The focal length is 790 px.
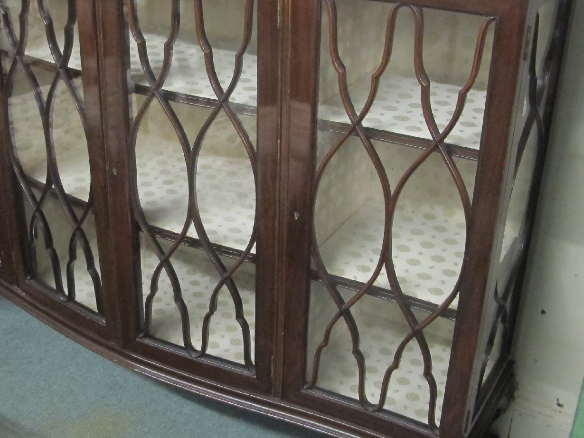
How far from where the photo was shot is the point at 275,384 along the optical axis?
1504 millimetres

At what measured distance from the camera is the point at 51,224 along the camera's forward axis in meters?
1.66

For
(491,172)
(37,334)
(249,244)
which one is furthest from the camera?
(37,334)

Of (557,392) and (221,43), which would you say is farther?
(557,392)

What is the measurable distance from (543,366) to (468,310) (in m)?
0.43

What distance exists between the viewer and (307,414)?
4.93ft

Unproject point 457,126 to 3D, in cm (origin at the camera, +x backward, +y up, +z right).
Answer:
(-116, 13, 24)

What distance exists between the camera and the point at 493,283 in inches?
50.2

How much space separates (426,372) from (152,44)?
725 mm

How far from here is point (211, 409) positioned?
183 cm

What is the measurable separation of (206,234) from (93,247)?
31 centimetres

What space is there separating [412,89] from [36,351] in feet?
4.22

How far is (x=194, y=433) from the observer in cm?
176

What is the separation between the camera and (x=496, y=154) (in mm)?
1136

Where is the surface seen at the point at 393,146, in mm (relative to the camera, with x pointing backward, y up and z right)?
(-1204, 110, 152)

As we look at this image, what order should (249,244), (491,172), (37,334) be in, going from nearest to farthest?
(491,172)
(249,244)
(37,334)

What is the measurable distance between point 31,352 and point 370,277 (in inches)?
41.6

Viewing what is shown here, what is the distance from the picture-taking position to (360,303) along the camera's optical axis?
1365 mm

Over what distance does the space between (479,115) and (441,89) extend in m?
0.07

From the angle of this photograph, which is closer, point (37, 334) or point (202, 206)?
point (202, 206)

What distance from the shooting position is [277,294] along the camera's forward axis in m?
1.40

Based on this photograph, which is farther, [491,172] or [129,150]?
[129,150]

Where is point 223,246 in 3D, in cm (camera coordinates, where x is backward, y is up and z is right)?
(-144, -5, -12)
